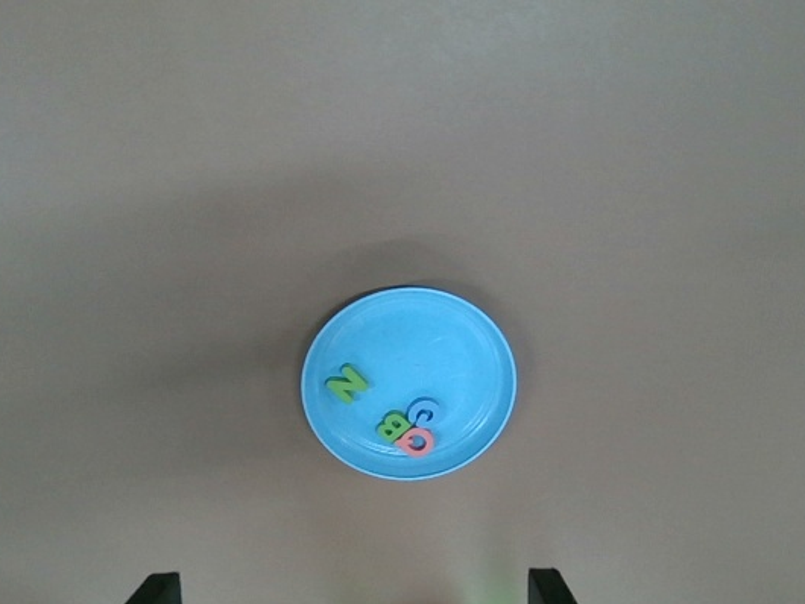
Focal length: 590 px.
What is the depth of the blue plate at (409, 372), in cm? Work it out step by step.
True size ≈ 19.7 cm
Edges: (303, 383), (515, 383)
Size in the image = 515 - 303 = 212 px
Distance = focal length × true size / size in the image = 590 × 19.7 / 212 = 54.8 cm
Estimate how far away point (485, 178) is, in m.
0.492
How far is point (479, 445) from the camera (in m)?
0.576
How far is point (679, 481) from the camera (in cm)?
62.7
